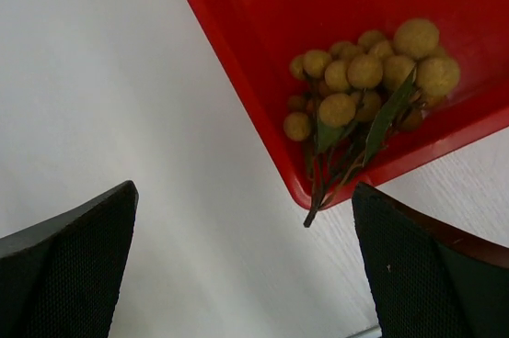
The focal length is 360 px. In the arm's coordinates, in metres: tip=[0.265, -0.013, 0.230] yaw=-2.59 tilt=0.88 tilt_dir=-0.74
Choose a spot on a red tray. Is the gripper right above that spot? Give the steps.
Red tray: at (498, 33)
Going straight down, the gripper lands at: (301, 175)
Offset right in the image: about 0.150 m
Offset up in the image: about 0.114 m
Image right, in the arm's axes = (cos(yaw), sin(yaw)) = (cos(-2.59), sin(-2.59)) = (-0.852, -0.524)
Image up, in the arm's axes = (-sin(yaw), cos(yaw)) = (0.524, -0.852)
Move = offset right * image right + offset up * image up = 0.150 * (-0.852, -0.524) + 0.114 * (0.524, -0.852) = (-0.068, -0.176) m
Target = tip + move = (0.265, -0.013) + (-0.068, -0.176) = (0.197, -0.189) m
Length of the move = sqrt((-0.068)^2 + (-0.176)^2) = 0.189 m
Lined up (within 0.02 m)? 0.189 >= 0.02, so no
